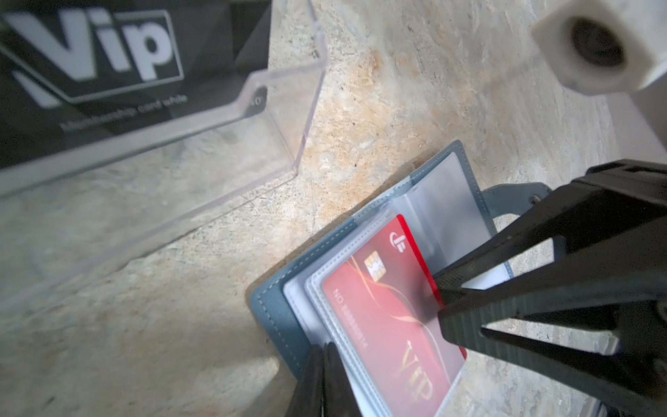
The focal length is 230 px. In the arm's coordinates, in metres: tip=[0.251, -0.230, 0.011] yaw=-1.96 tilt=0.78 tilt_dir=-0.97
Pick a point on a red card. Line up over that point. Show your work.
Red card: at (378, 290)
Going straight down, the gripper lands at: (311, 351)
Gap right in the image ~ 0.025 m
Gap up in the image ~ 0.023 m
Image right, in the arm's axes = (cos(yaw), sin(yaw)) = (cos(-1.96), sin(-1.96)) = (-0.379, -0.925)
Image up, in the arm's axes = (-sin(yaw), cos(yaw)) = (0.925, -0.379)
Move = gap right * image right + gap up * image up = 0.025 * (-0.379, -0.925) + 0.023 * (0.925, -0.379) = (0.012, -0.032) m
Goal = tip + move = (0.251, -0.230) + (0.012, -0.032) = (0.263, -0.262) m
Distance to move = sqrt(0.012**2 + (-0.032)**2) = 0.034 m
Lined up before moving (within 0.02 m)? 0.034 >= 0.02, so no
